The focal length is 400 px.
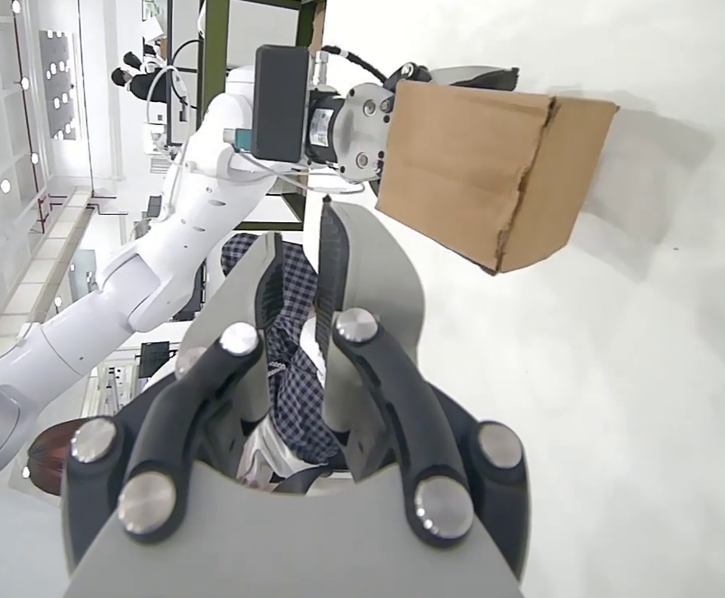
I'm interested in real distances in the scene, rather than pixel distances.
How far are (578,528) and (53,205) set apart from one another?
7.05 metres

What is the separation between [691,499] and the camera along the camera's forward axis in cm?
22.8

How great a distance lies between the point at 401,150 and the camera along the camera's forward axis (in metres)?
0.21

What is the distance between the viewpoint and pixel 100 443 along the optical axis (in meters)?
0.07

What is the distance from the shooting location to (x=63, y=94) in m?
4.74

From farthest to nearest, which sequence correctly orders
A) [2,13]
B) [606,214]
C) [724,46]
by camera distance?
1. [2,13]
2. [606,214]
3. [724,46]

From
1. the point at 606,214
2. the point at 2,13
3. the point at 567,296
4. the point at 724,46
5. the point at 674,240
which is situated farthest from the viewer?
the point at 2,13

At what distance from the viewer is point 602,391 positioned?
0.27 m

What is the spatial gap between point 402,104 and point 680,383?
0.21 m

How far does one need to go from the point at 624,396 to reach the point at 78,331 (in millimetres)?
554

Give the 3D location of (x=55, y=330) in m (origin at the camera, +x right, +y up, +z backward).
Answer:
(-0.389, -0.044, -0.456)

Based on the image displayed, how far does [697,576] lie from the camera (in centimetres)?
22.9

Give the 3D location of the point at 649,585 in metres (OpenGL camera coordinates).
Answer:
(0.168, -0.168, -0.255)

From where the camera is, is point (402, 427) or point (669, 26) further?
point (669, 26)

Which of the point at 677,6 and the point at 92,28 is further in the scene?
the point at 92,28

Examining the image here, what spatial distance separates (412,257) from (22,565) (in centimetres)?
46.0

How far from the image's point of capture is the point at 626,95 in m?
0.22

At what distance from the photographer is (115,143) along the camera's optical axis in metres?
5.02

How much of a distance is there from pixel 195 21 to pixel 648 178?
4.912 feet

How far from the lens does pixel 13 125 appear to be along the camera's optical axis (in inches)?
177.22

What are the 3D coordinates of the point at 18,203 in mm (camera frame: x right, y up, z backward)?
(-4977, 1304, -4829)

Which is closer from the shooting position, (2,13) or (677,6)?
(677,6)

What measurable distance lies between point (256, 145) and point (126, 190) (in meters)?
6.43
